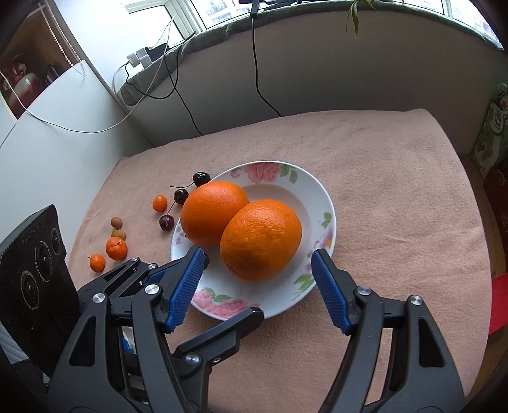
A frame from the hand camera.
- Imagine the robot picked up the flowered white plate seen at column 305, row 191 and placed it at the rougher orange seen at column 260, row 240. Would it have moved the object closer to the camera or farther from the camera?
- Closer
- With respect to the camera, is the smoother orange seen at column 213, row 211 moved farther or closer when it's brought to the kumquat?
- Farther
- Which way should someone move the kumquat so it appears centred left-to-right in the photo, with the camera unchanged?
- Right
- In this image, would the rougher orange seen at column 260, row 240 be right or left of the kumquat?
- Right
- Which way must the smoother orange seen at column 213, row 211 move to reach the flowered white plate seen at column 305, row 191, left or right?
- Right
